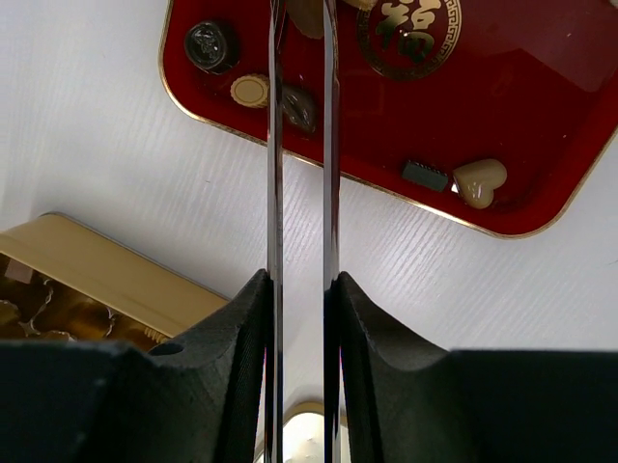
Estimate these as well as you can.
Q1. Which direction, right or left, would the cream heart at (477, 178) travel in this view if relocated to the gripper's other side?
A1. left

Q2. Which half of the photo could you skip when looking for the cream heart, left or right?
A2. left

